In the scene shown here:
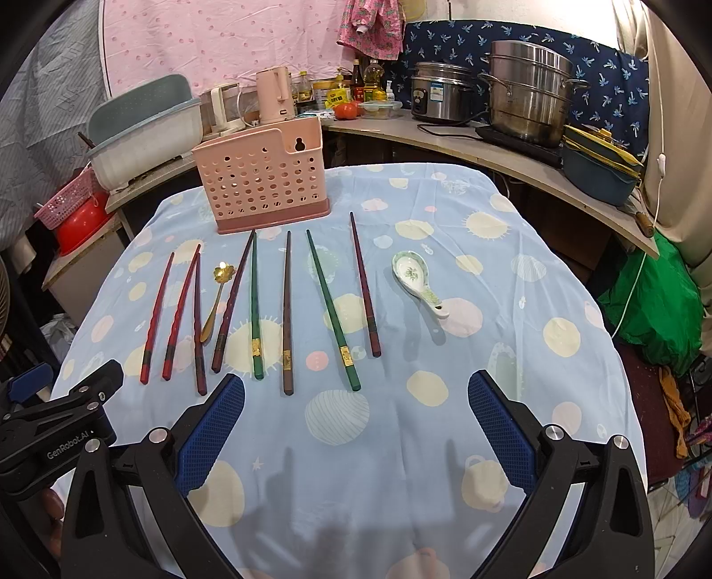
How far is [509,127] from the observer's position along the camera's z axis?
2.027ft

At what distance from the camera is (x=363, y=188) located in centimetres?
45.0

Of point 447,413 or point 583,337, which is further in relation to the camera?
point 583,337

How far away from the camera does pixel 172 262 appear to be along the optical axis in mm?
352

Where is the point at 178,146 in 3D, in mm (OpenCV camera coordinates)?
(-567, -484, 634)

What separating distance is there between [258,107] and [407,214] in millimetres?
1049

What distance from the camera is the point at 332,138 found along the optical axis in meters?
0.990

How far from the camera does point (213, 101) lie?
2.264 feet

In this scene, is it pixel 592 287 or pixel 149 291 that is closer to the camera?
pixel 149 291

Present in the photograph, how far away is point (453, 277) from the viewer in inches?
11.41

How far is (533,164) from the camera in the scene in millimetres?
577

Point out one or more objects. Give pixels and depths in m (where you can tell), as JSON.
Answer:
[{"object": "rice cooker", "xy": [438, 98], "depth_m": 0.795}, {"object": "green bag", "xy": [659, 312]}]

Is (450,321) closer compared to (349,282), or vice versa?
(450,321)

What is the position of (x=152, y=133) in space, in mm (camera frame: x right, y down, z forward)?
(-612, -493, 534)

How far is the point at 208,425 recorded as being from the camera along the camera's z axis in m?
0.077

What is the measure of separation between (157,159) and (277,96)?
1.750ft

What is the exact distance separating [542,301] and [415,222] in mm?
200

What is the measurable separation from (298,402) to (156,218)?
0.553 metres
